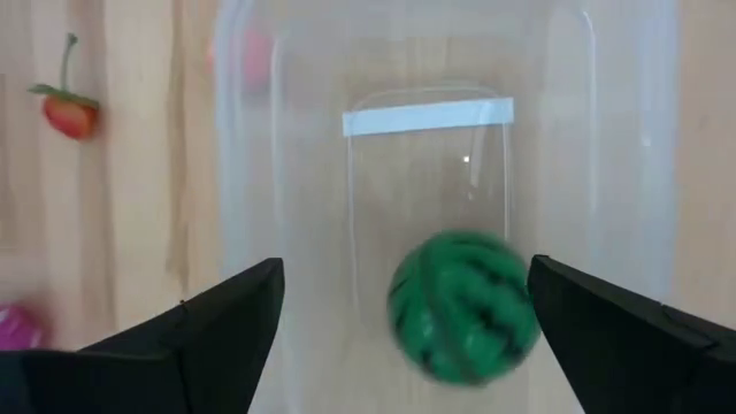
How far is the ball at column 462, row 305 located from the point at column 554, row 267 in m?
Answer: approximately 0.048 m
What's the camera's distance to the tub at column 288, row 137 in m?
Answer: approximately 0.195 m
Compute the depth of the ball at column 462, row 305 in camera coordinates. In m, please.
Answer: approximately 0.137 m
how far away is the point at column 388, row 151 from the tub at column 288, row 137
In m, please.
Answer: approximately 0.053 m
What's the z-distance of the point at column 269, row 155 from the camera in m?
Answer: approximately 0.197 m
